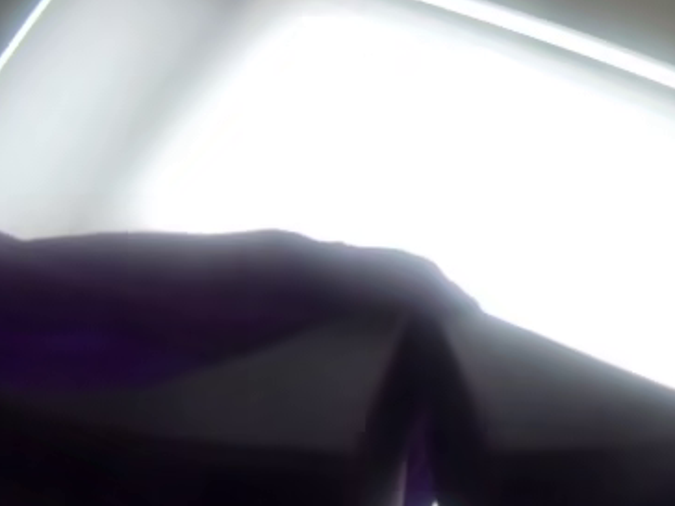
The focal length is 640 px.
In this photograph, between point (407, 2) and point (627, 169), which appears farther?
point (407, 2)

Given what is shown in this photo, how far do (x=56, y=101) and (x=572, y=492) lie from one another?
134.8 centimetres

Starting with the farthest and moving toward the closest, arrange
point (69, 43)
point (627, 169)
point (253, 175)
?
point (69, 43) → point (253, 175) → point (627, 169)

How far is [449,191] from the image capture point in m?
0.925

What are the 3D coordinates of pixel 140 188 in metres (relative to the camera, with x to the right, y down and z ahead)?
(-0.347, -0.104, 1.077)

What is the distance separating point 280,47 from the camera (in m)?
1.085

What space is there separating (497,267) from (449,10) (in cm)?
45.7

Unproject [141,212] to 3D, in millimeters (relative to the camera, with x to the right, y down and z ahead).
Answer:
(-337, -61, 1061)

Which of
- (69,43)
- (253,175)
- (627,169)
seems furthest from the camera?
(69,43)

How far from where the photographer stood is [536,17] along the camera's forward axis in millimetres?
960

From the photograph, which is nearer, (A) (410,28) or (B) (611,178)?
(B) (611,178)

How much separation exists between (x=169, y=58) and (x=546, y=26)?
696 millimetres

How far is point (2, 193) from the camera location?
117.0 centimetres

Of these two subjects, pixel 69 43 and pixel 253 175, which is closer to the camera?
pixel 253 175

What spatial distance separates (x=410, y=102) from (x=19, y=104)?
85.4 cm

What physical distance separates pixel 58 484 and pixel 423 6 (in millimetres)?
1094

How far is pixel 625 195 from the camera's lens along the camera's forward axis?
84.8cm

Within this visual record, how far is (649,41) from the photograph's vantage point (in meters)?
0.895

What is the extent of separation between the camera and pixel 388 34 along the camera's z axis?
1035mm

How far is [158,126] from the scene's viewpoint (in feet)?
3.639

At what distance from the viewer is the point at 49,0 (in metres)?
1.321

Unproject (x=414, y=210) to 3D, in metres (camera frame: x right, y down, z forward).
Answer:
(0.113, -0.062, 0.932)

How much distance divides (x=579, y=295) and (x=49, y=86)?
1100 mm
